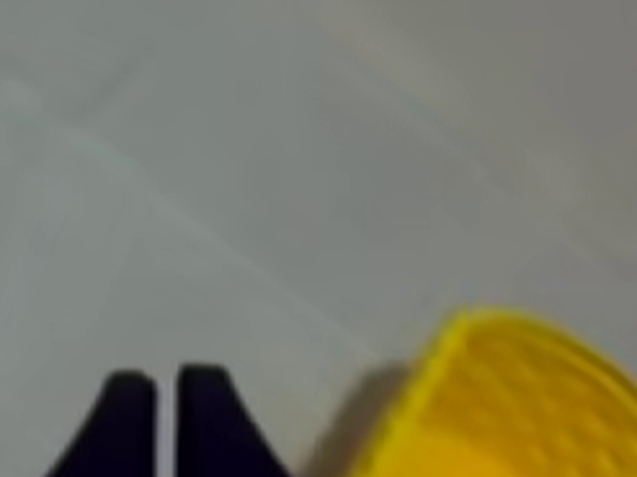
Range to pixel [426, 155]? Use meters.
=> I'd estimate 0.625 meters.
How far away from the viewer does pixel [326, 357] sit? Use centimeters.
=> That's 52.3 centimeters.
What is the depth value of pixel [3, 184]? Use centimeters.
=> Roughly 49.6 centimeters.
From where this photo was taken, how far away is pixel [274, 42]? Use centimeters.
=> Roughly 61.9 centimeters from the viewpoint.
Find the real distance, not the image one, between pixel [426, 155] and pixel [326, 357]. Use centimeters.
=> It's about 16.5 centimeters.
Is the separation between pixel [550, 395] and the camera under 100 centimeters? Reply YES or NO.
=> YES
